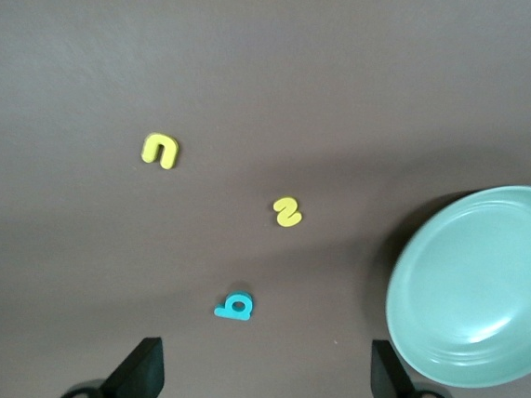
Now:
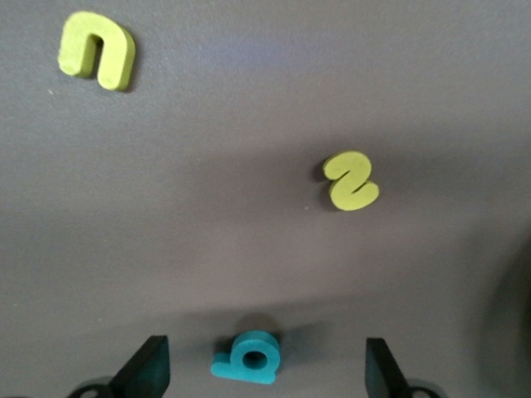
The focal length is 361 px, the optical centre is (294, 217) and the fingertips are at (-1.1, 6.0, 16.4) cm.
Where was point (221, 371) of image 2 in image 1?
[220, 312]
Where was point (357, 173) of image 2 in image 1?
[290, 208]
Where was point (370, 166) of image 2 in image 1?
[296, 204]
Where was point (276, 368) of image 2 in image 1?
[250, 311]
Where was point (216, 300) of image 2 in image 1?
[216, 274]
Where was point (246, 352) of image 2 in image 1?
[234, 301]
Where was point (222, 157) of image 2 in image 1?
[221, 199]
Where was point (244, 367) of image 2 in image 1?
[232, 310]
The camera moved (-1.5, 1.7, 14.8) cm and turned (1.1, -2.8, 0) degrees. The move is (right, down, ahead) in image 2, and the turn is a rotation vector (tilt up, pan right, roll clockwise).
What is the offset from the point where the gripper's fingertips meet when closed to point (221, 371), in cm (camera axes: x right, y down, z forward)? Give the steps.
Same point in image 1: (220, 312)
Lens distortion: small
Corrected for the turn = (220, 312) rotated by (-1.1, 2.8, 0) degrees = (238, 319)
Shift in y = 319 − 371 = -52 px
Pixels from centre = 319 − 217 = 102 px
Depth = (focal length × move down − pixels from centre × move ahead) ÷ shift = (361 × 1.7 − 102 × 14.8) ÷ (-52) = (613.7 − 1509.6) ÷ (-52) = -895.9 ÷ (-52) = 17.2 cm
Right of the camera = (x − centre x) × depth ÷ focal length = (221 − 294) × 17.2 ÷ 361 = -3.5 cm
Down from the camera = (y − centre y) × depth ÷ focal length = (371 − 217) × 17.2 ÷ 361 = 7.3 cm
Offset = (right, down, depth) − fingertips = (-3.5, 7.3, 17.2) − (-1.1, 6.0, 16.4) = (-2.4, 1.3, 0.8) cm
Is that point where the fingertips would close? maybe
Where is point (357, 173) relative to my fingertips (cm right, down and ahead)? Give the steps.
Same point in image 1: (290, 208)
Lens distortion: small
Corrected for the turn = (290, 208) rotated by (-1.1, 2.8, 0) degrees = (308, 215)
Shift in x = 308 − 357 = -49 px
Pixels from centre = 308 − 294 = 14 px
Depth = (focal length × move right − pixels from centre × move ahead) ÷ shift = (361 × (-1.5) − 14 × 14.8) ÷ (-49) = (-541.5 − 207.2) ÷ (-49) = -748.7 ÷ (-49) = 15.3 cm
Right of the camera = (x − centre x) × depth ÷ focal length = (357 − 294) × 15.3 ÷ 361 = 2.7 cm
Down from the camera = (y − centre y) × depth ÷ focal length = (173 − 217) × 15.3 ÷ 361 = -1.9 cm
Offset = (right, down, depth) − fingertips = (2.7, -1.9, 15.3) − (-1.1, 6.0, 16.4) = (3.8, -7.9, -1.1) cm
Is that point where the fingertips would close? no
